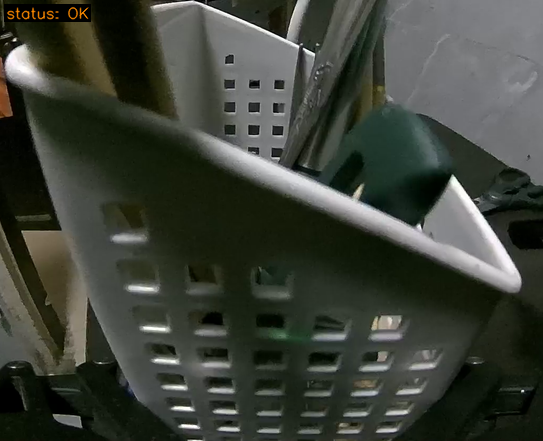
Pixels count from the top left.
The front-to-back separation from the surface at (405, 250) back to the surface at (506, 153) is 40.8 cm.
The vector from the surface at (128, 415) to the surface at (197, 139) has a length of 6.0 cm.
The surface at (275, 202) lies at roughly 6.6 cm from the camera.
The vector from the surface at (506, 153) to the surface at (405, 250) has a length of 51.5 cm.
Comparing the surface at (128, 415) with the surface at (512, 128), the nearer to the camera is the surface at (128, 415).
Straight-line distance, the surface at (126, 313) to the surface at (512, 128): 53.5 cm.
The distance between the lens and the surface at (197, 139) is 6.3 cm.
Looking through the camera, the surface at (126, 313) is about 8.4 cm away.
